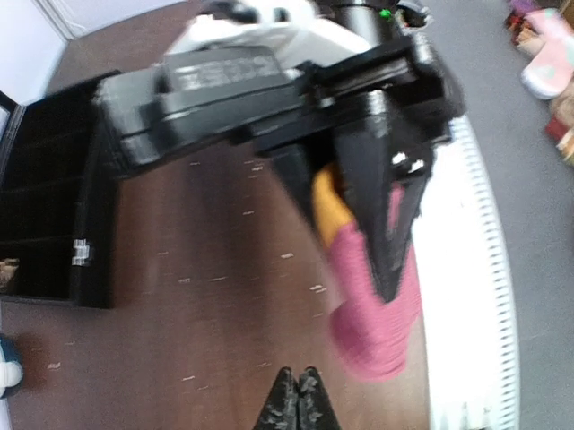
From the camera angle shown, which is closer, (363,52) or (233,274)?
(363,52)

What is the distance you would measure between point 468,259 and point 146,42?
69.1 centimetres

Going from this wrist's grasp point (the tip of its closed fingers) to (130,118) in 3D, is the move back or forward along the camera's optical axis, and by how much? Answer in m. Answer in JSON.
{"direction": "back", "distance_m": 0.038}

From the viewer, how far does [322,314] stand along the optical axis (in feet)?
1.100

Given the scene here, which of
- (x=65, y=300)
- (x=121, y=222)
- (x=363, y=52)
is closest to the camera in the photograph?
(x=363, y=52)

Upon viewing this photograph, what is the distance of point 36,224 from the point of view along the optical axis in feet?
1.107

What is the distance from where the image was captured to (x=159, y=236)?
37.2 centimetres

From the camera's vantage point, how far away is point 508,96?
16.11 inches

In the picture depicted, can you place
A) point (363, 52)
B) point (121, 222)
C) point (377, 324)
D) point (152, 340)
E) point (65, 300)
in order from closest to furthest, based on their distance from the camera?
point (363, 52), point (377, 324), point (65, 300), point (152, 340), point (121, 222)

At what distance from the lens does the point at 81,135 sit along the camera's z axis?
377mm

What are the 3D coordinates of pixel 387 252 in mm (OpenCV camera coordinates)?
(38, 12, 121)

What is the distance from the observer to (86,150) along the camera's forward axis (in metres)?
0.372

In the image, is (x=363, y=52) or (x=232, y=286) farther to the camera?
(x=232, y=286)

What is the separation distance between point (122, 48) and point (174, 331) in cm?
57.4

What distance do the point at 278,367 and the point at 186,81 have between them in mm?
328

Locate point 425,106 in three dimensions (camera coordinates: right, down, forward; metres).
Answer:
(0.054, -0.049, 0.110)

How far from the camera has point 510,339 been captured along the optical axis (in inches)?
11.99

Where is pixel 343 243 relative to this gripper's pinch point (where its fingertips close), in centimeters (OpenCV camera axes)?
(1.8, -4.6, 2.3)

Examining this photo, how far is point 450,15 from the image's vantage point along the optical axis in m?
0.475

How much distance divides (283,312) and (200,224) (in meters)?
0.152

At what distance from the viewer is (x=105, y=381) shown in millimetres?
318

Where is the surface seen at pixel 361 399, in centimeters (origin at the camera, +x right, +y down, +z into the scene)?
(7.8, 20.2, 30.4)

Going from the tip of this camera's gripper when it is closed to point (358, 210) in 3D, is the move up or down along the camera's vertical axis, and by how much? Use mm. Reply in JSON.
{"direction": "up", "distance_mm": 58}

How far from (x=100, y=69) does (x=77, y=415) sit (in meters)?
0.637

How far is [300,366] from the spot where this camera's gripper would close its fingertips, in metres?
0.252

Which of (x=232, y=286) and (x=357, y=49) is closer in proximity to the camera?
(x=357, y=49)

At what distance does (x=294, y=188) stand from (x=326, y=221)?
0.074ft
